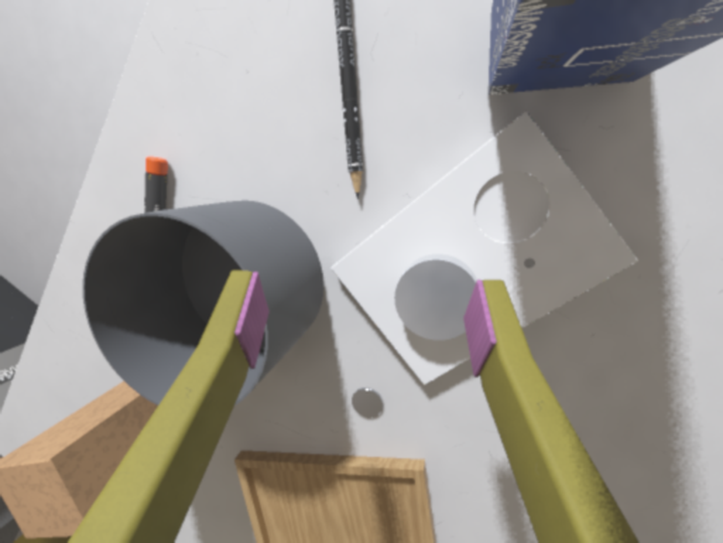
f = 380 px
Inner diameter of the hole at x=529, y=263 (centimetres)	0.5
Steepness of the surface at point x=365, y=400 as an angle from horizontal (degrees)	0
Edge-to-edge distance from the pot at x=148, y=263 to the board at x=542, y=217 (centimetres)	1.0
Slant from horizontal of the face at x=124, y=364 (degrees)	90
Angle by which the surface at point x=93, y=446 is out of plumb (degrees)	0
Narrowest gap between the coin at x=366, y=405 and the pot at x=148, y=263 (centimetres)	5.3
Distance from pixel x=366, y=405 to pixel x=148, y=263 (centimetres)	16.6
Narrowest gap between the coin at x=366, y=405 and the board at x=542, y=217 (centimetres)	3.5
